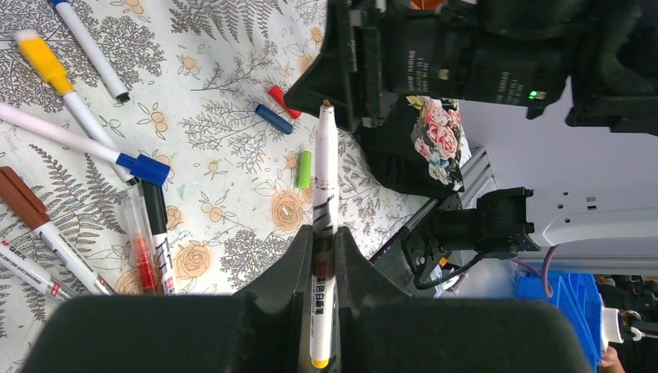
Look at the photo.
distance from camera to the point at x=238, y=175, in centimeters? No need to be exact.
Roughly 31 centimeters from the viewpoint.
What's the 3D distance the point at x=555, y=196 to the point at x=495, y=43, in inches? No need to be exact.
approx 12 inches
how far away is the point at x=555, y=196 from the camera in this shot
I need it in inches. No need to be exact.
Close to 16 inches.
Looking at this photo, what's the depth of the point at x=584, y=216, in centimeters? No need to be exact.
39 centimeters or so.
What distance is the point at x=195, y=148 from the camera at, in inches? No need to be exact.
11 inches from the camera.
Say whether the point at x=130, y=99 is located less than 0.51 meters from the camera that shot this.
Yes.
